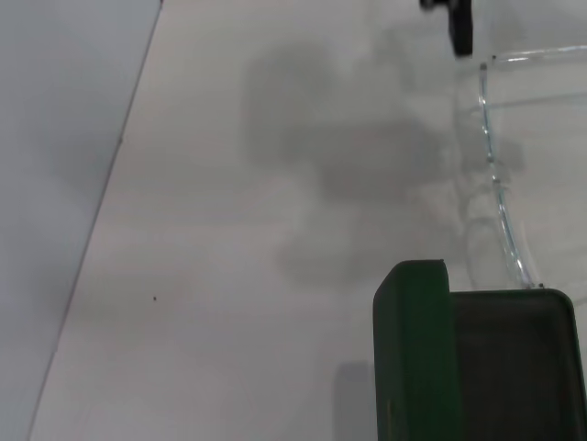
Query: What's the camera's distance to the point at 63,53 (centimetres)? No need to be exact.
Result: 38 centimetres
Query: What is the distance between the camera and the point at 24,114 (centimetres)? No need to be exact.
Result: 35 centimetres
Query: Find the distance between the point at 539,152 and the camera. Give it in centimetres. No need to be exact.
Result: 35 centimetres
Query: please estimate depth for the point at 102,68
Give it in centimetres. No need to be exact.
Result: 42 centimetres
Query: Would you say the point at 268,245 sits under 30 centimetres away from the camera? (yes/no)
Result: No
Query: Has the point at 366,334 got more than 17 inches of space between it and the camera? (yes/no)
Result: No
